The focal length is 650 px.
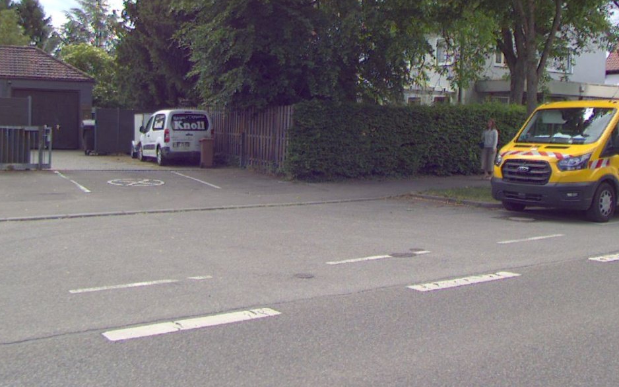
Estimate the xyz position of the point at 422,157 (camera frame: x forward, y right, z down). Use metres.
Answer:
(20.00, 3.38, -1.07)

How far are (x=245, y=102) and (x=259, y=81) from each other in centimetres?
70

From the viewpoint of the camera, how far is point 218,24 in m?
16.7

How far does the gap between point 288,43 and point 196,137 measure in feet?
16.6

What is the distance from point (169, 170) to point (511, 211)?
923 cm

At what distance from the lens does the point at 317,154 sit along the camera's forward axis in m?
17.3

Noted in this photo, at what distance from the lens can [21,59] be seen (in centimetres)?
3039

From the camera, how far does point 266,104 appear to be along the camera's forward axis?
59.1 feet

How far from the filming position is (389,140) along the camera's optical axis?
61.3 ft

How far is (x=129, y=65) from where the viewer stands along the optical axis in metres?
28.4

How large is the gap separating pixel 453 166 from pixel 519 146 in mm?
8720

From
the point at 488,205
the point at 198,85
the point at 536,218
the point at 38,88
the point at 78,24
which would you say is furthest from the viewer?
the point at 78,24

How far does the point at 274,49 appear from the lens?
17.1m

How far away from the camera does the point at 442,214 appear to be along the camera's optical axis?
11.8 m

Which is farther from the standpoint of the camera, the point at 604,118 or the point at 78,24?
the point at 78,24

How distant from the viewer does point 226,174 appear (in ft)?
56.9

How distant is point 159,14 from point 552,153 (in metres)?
16.5

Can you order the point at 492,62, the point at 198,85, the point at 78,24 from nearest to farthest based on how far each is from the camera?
the point at 198,85 < the point at 492,62 < the point at 78,24

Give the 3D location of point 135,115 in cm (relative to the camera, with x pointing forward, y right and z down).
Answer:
(2483, -682, -294)

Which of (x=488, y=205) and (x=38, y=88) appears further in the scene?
(x=38, y=88)

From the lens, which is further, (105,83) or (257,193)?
(105,83)

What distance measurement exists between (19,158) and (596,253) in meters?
14.3

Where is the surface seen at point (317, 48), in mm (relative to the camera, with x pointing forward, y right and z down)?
(16977, 188, -3669)
